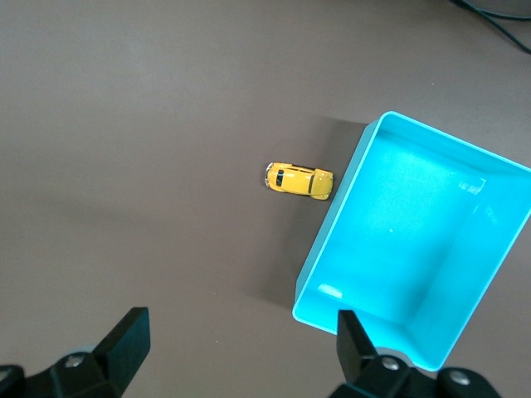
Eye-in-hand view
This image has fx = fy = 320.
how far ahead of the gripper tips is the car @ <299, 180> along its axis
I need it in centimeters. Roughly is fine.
approx. 35 centimeters
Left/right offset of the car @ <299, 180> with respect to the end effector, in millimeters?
65 millimeters to the right
